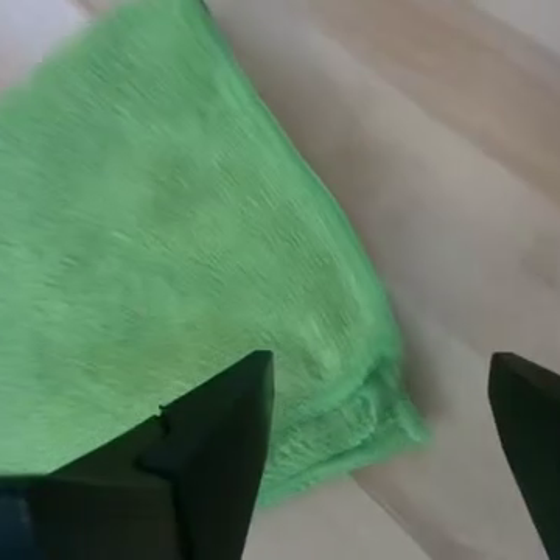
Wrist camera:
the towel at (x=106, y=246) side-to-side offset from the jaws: Left: 0.080 m
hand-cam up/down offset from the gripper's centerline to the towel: Up: 0.015 m
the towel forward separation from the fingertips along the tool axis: 0.050 m
